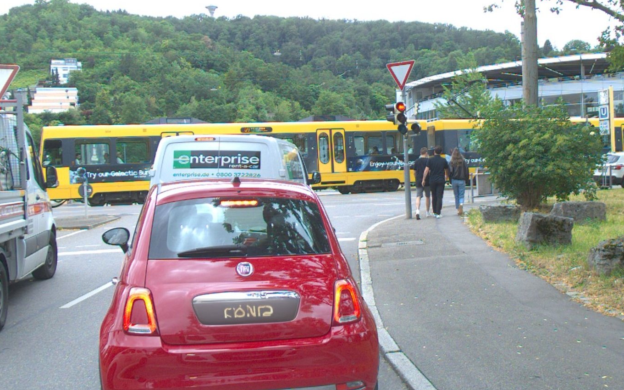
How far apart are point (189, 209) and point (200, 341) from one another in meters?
1.16

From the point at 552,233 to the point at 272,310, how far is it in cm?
788

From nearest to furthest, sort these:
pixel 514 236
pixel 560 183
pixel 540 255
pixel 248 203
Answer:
pixel 248 203 < pixel 540 255 < pixel 514 236 < pixel 560 183

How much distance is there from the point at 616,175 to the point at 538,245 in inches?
876

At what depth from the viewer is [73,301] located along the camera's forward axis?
937cm

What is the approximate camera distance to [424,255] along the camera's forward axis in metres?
11.8

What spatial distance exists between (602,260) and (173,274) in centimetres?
644

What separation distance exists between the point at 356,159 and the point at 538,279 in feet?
88.7

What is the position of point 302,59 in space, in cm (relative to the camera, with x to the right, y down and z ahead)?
(-46, -633, 3636)

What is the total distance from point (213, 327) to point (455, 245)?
9.14 meters

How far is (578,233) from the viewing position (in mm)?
12873

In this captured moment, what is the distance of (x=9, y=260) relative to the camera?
9111mm

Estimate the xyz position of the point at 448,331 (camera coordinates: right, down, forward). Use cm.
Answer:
(125, 120, 673)

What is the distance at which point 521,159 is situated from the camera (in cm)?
1747

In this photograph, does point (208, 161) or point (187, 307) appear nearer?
point (187, 307)

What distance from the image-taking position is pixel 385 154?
3648cm

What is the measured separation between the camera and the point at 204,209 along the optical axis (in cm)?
424

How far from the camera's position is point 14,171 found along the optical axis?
8.97 meters

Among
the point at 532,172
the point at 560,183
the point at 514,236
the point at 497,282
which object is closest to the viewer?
the point at 497,282

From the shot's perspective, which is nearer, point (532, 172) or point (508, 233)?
point (508, 233)

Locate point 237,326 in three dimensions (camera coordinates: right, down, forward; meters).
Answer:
(-0.40, 0.67, 4.02)

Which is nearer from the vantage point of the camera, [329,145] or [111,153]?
[111,153]

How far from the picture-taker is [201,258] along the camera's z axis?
445 centimetres
